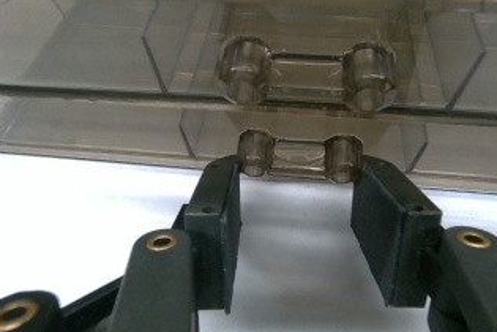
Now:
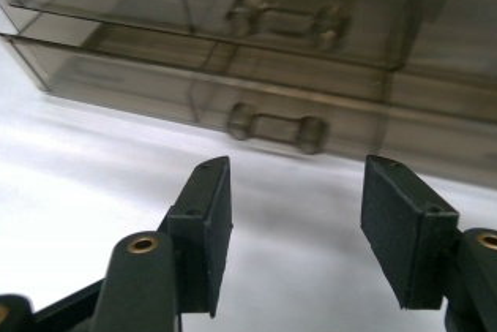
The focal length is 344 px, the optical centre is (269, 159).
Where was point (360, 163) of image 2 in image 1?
hidden
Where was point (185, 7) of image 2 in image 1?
[152, 61]
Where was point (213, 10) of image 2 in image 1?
[193, 62]
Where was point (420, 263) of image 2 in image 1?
on the gripper
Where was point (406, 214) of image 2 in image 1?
on the gripper
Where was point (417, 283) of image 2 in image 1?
on the gripper
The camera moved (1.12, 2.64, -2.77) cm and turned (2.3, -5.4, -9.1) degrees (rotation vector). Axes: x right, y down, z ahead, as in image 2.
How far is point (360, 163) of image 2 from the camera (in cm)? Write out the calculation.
Same point in image 1: hidden, so can't triangulate
Depth by eye ≈ 13.4 cm
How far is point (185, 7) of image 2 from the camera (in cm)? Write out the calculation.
Same point in image 1: (152, 61)
Lens distortion: small
With the camera's turn undone = (152, 61) rotated by (-2.3, 5.4, 9.1) degrees = (203, 64)
Shift in y = 64 − 7 = 57 px
Pixels from centre = 64 − 159 = -95 px
Depth = (focal length × move down − pixels from centre × move ahead) ÷ shift = (344 × 2.64 − (-95) × (-2.77)) ÷ 57 = (908.16 − 263.15) ÷ 57 = 645.01 ÷ 57 = 11.3 cm
